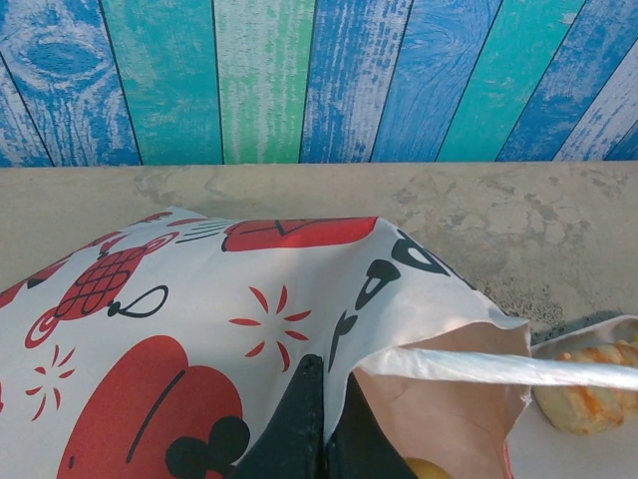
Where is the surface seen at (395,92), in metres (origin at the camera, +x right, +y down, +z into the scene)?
(0.086, -0.170, 0.448)

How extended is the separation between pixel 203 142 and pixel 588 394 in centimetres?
44.0

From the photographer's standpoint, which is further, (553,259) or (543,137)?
(543,137)

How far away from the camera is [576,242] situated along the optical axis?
1.489 feet

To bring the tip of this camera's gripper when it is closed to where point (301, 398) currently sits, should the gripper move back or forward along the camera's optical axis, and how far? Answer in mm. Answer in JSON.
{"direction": "back", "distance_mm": 25}

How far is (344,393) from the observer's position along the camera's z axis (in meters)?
0.07

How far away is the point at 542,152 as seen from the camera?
55.8cm

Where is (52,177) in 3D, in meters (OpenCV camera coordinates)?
(-0.288, -0.067, 0.412)

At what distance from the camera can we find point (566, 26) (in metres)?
0.42

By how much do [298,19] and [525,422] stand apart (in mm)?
410

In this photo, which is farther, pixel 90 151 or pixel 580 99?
pixel 580 99

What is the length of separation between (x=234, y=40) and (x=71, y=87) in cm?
16.9

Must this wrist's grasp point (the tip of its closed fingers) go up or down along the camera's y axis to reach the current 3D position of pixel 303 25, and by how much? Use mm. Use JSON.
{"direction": "up", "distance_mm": 242}

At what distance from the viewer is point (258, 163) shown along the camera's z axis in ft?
1.60

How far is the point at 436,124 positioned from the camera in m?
0.49

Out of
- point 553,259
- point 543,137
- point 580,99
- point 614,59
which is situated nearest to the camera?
point 553,259

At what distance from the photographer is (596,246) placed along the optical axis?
45.3 cm

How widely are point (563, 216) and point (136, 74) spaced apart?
0.51 meters

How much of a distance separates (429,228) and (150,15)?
34.7 centimetres

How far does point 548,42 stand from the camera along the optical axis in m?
0.43

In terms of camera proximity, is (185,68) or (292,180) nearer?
(185,68)

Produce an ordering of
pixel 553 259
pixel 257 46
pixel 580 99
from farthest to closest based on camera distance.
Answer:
pixel 580 99 > pixel 553 259 > pixel 257 46

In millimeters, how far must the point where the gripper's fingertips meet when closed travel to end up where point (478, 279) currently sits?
346

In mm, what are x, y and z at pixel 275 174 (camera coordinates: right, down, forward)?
(-53, -78, 461)

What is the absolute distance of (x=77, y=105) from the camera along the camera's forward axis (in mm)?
396

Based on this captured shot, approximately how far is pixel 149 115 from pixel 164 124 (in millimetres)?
18

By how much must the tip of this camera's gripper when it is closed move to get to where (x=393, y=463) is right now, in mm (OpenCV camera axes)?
(9, -2, -42)
